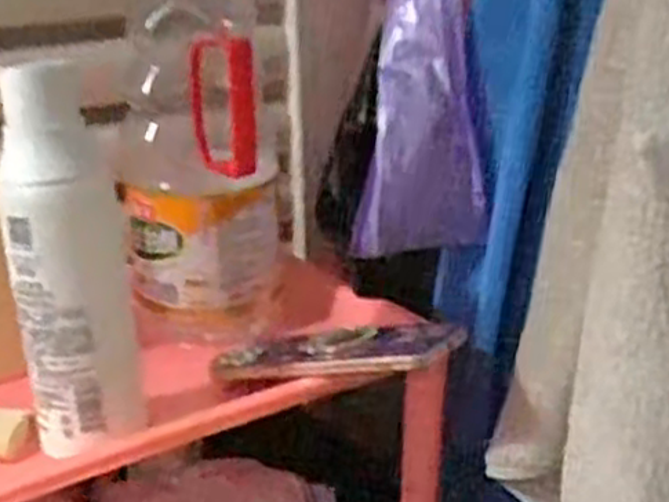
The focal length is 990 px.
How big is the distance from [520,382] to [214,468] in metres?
0.241

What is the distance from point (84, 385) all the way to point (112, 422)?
30 mm

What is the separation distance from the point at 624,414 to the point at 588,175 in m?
0.146

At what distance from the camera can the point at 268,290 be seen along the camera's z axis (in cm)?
73.9

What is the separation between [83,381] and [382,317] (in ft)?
0.863

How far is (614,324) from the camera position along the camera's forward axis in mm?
565

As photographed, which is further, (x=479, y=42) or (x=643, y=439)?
(x=479, y=42)

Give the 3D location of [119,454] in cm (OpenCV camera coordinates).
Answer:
(-12.4, 11.8, 56.0)

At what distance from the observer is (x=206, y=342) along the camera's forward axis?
2.422ft

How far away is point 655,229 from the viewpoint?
0.536m

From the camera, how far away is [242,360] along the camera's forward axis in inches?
25.72

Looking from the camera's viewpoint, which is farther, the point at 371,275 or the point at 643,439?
the point at 371,275

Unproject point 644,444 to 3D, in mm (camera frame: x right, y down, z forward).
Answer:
(171, 107, 550)

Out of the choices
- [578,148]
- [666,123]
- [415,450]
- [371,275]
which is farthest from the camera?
[371,275]

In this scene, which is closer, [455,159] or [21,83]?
[21,83]

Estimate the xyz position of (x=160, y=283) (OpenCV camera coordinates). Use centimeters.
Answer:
(-13.0, 2.4, 73.2)

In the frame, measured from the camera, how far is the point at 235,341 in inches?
29.11

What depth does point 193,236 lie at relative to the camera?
0.703 m

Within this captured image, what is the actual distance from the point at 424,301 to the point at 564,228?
0.912 ft

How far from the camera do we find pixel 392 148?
0.719m

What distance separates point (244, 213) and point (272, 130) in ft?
0.756

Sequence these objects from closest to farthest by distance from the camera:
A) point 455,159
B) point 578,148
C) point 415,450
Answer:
point 578,148
point 415,450
point 455,159

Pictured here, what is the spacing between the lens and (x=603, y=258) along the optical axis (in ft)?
1.912
